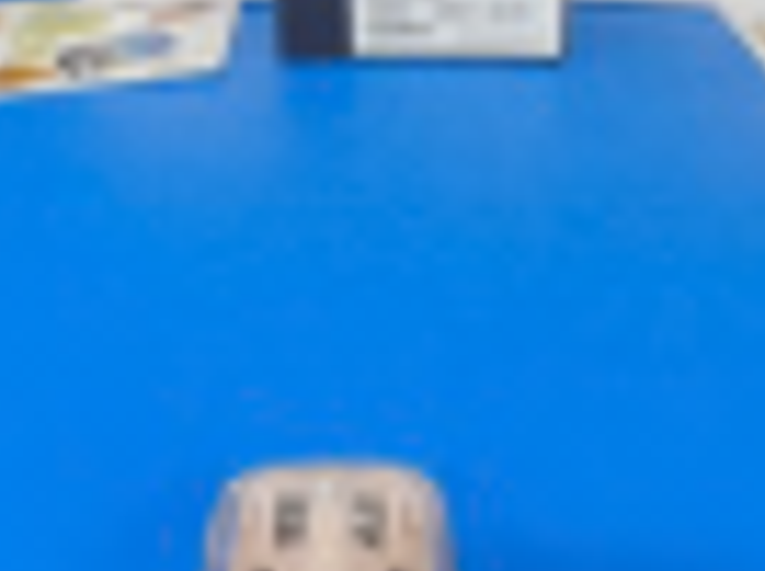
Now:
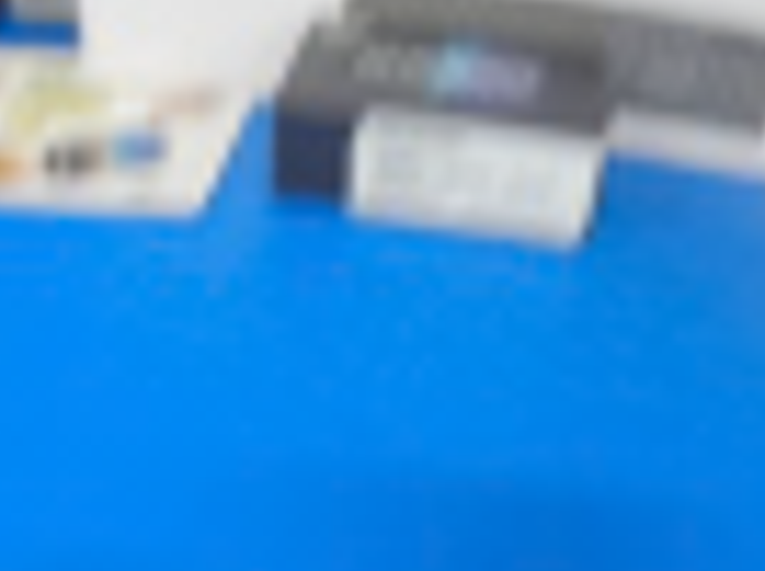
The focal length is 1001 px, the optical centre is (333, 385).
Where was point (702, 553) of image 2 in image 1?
[728, 246]
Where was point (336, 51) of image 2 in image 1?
out of view
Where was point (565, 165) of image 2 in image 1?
out of view
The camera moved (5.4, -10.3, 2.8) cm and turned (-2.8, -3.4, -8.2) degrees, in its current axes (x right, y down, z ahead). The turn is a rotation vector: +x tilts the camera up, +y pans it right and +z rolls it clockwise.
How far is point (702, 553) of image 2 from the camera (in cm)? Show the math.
In image 1: (728, 246)
Lens distortion: too large to triangulate
Depth by eye ≈ 31.6 cm
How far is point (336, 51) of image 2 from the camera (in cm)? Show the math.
In image 1: out of view, so can't triangulate
Depth by eye ≈ 44.9 cm
